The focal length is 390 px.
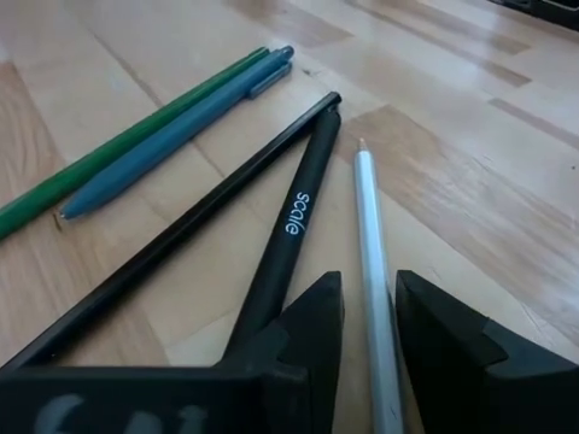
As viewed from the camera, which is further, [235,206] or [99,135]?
[99,135]

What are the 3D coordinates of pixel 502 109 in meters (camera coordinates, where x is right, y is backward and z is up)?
(0.096, -0.167, 0.049)

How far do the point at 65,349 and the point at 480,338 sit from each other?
90 mm

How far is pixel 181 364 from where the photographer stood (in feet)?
0.299

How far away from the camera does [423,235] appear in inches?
4.59

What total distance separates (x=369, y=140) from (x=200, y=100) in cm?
7.0

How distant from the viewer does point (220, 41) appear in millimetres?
207

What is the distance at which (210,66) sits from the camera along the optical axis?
7.43 inches

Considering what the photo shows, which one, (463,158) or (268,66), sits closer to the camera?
(463,158)

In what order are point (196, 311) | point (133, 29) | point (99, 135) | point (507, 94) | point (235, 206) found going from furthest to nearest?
point (133, 29) > point (507, 94) > point (99, 135) > point (235, 206) > point (196, 311)

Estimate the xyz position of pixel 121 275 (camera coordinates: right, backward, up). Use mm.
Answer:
(-42, -103, -15)

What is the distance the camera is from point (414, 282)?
93 millimetres

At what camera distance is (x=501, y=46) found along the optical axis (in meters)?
0.213

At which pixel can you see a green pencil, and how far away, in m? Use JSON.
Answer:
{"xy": [109, 152], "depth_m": 0.138}

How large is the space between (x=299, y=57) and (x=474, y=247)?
0.133 meters

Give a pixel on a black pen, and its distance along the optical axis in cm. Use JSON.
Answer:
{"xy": [296, 223], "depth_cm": 11.2}

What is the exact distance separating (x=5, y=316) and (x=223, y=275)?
0.052 meters

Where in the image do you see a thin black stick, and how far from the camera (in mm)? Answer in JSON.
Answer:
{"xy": [206, 211], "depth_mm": 120}

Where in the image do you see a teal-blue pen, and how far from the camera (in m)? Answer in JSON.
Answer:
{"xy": [168, 139], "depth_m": 0.143}

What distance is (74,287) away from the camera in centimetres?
10.6

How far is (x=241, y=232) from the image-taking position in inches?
4.66
